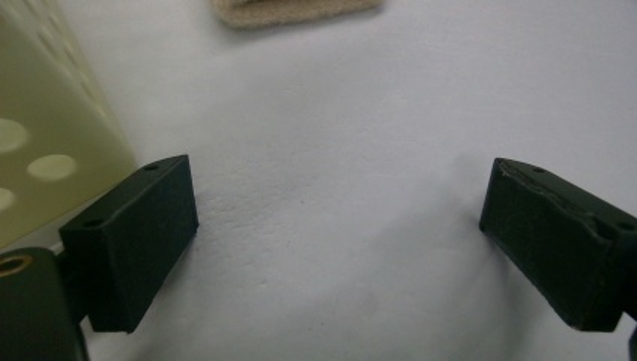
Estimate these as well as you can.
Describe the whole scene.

Two dark gripper fingers reach in from the left and right over a mostly empty whitish surface. A pale yellow-green container with round holes stands at the left, and part of a tan, fuzzy-looking item shows at the top edge.

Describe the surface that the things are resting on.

They are resting on a plain, whitish-grey surface with a few faint marks.

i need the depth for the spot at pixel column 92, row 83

10.7cm.

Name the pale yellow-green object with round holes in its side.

A perforated plastic basket

